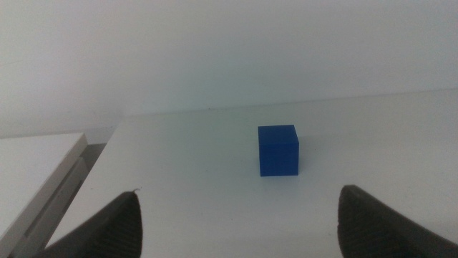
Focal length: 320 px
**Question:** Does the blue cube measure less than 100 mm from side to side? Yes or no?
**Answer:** yes

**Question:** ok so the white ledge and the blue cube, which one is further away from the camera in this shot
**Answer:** The farther one is the white ledge.

